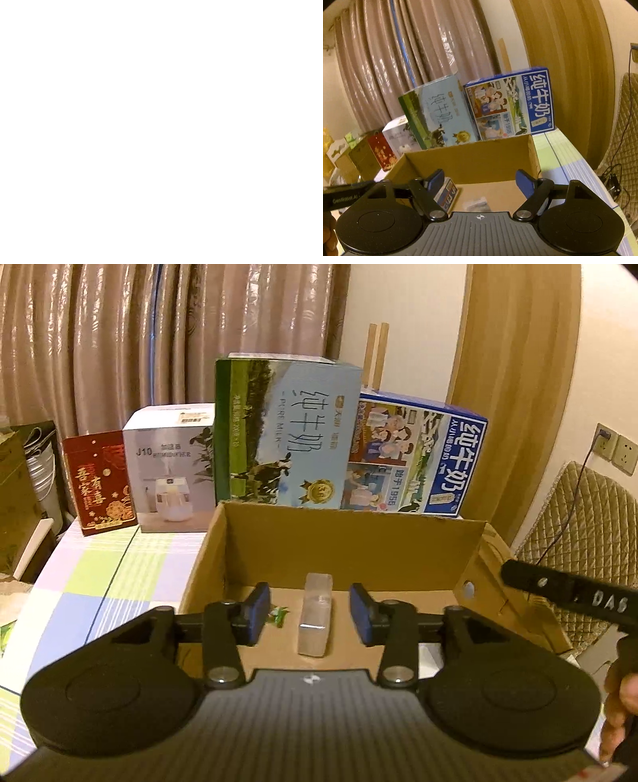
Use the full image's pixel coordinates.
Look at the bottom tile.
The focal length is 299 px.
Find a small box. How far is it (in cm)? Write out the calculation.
Pixel: (316, 619)
Endpoints: (301, 613), (331, 617)
Apparent size = √((331 − 301)² + (617 − 613)²) = 30 px
Physical size ≈ 3.1 cm
Depth = focal length × physical size / apparent size = 299 × 3.1 / 30 = 30.9 cm
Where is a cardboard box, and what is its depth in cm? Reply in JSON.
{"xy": [343, 543], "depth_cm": 35.0}
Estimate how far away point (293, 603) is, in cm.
36.9
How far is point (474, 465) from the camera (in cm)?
53.6
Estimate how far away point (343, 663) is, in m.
0.31
